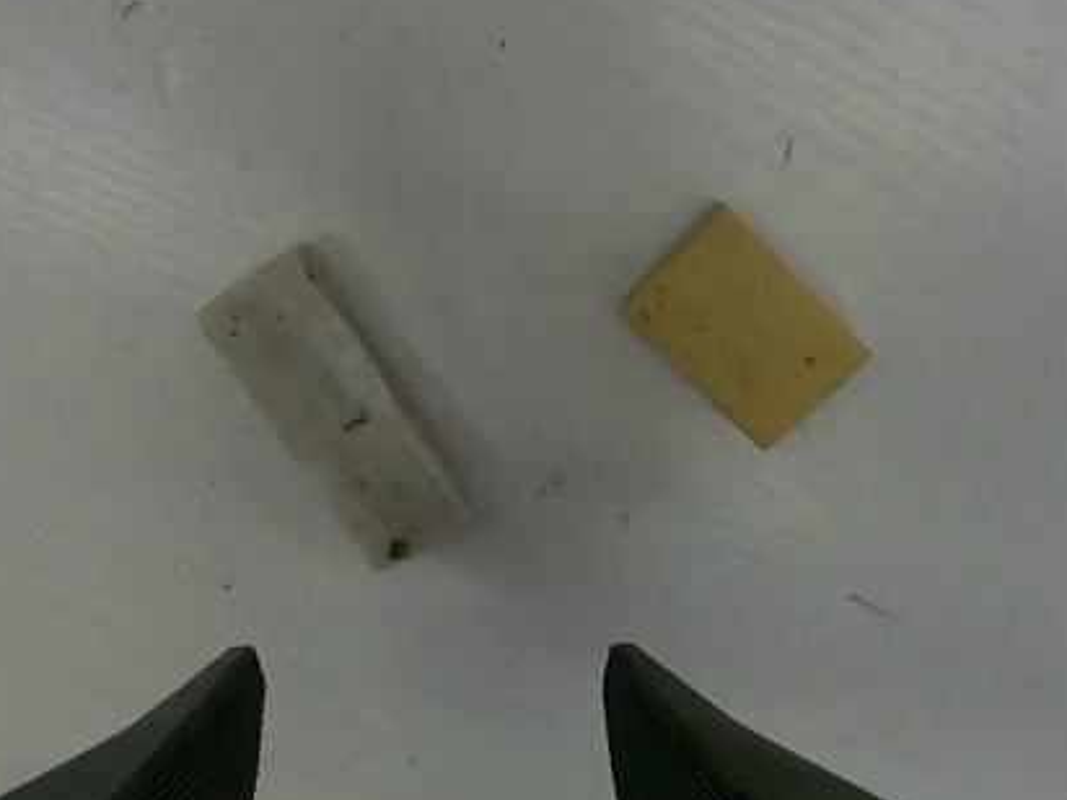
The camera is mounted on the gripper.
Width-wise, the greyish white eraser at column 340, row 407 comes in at 21 mm.
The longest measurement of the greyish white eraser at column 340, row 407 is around 52 mm.
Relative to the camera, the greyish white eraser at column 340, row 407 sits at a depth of 166 mm.
